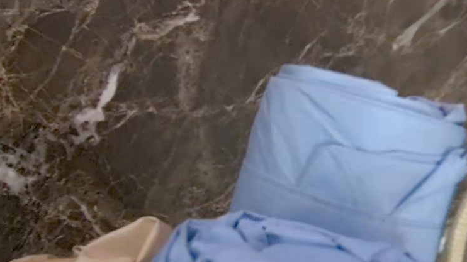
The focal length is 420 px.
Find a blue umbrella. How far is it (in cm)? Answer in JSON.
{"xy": [357, 160], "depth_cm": 9.8}
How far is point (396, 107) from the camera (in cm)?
9.8
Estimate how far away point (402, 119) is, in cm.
9.8
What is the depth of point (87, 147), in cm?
15.8
